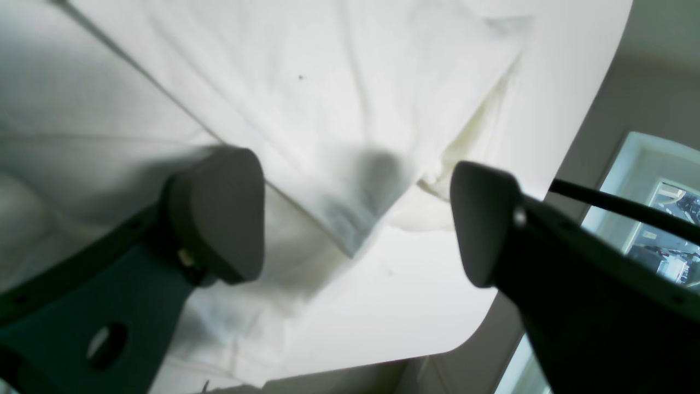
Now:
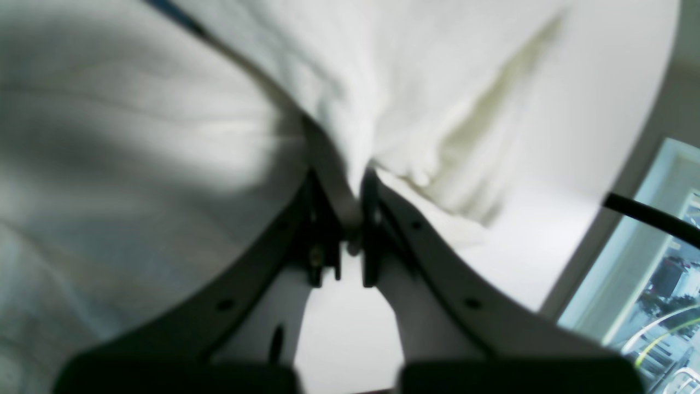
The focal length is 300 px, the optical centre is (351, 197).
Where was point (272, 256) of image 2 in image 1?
on the gripper
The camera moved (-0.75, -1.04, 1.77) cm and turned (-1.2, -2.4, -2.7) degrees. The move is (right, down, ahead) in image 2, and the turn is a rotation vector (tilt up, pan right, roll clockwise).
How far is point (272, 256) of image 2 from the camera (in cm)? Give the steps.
In image 1: it moves with the camera, so can't triangulate
Depth by eye ≈ 7.1 cm
